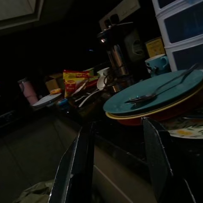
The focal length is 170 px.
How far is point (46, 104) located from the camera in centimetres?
113.5

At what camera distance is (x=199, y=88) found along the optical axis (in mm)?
271

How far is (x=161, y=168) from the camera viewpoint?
72 mm

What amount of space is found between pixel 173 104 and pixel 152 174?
199 mm

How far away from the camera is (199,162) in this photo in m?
0.19

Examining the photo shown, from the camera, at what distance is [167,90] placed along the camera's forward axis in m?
0.35

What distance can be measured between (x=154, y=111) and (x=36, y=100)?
117.2 cm

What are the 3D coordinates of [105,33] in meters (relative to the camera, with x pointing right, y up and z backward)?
(0.014, 0.277, -0.689)

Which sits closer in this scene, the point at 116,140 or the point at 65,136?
the point at 116,140

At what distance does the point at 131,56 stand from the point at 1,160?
3.014ft

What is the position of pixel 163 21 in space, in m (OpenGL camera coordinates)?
(0.186, 0.239, -0.500)

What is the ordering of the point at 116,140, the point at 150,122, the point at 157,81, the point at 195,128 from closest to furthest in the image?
1. the point at 150,122
2. the point at 195,128
3. the point at 116,140
4. the point at 157,81

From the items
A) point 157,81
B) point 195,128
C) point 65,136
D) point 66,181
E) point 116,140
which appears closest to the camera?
point 66,181

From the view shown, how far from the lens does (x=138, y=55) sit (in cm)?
73.9

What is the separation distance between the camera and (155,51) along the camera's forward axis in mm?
724

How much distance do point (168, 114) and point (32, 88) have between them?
118.2 cm

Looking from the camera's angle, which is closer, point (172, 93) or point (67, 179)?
point (67, 179)

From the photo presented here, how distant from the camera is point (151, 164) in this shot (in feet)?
0.29

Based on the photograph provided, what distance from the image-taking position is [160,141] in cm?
7.9

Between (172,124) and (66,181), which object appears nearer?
(66,181)

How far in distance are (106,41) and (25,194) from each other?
91.8cm

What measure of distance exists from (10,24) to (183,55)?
118.4 cm

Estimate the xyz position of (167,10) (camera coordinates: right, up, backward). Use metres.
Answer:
(0.186, 0.256, -0.469)
